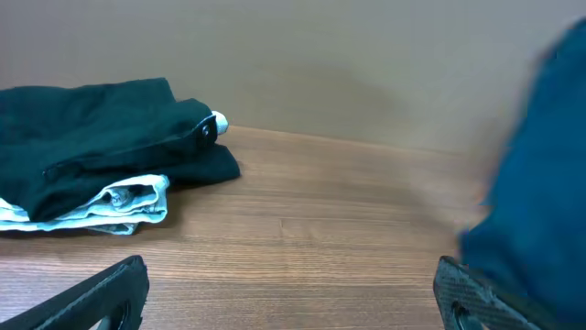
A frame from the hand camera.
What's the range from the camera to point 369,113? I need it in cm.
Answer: 63.7 centimetres
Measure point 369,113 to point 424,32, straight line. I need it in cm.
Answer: 18.1 centimetres
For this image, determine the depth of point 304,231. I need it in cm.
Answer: 37.8 centimetres
